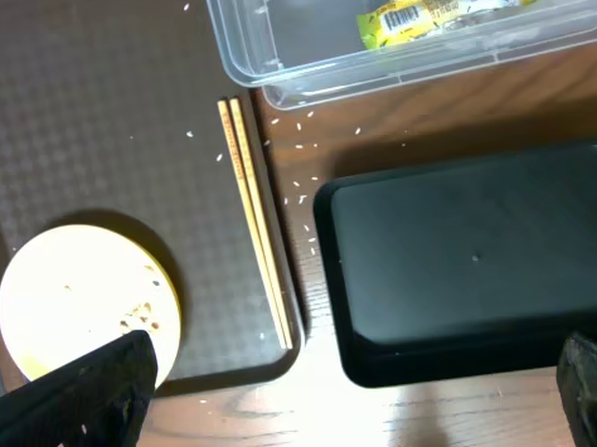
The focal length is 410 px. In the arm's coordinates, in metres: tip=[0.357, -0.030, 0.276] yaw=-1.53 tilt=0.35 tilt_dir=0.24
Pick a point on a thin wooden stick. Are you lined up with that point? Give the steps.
Thin wooden stick: pixel (222, 102)
Spot straight below the gripper: (375, 229)
Offset right in the picture ≈ -0.140 m
Offset up in the picture ≈ 0.116 m
Picture right, in the arm's axes = (cos(yaw), sin(yaw)) = (cos(-1.53), sin(-1.53)) = (0.041, -0.999)
Picture up, in the arm's axes = (-sin(yaw), cos(yaw)) = (0.999, 0.041)
Move = offset right × picture right + offset up × picture up = -0.140 × (0.041, -0.999) + 0.116 × (0.999, 0.041) = (0.110, 0.145) m
New position = tip + move = (0.357, -0.030) + (0.110, 0.145) = (0.467, 0.115) m
Length of the move = √(0.110² + 0.145²) = 0.182 m
Lined up (within 0.02 m)? 0.182 ≥ 0.02, so no
